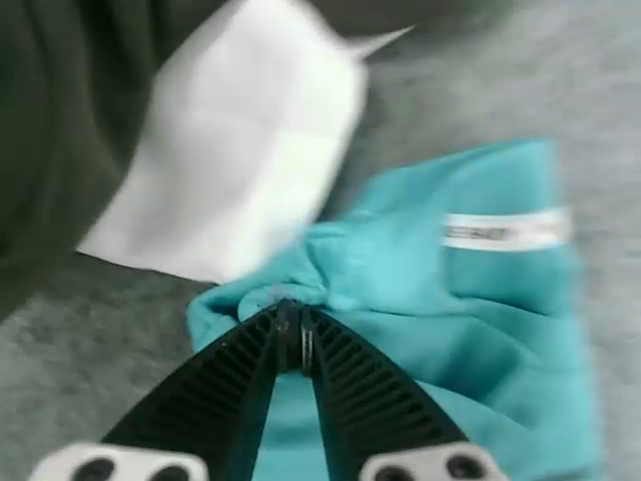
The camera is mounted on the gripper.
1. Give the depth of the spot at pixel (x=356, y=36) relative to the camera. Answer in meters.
0.131 m.
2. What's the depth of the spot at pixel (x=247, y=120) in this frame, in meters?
0.114 m.
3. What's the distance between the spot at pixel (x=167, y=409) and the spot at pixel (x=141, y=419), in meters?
0.005 m.
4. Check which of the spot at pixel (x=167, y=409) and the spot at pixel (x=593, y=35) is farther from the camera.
The spot at pixel (x=593, y=35).
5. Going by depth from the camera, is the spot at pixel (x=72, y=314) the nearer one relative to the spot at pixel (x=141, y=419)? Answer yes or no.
No.
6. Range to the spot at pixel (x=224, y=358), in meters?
0.103 m.
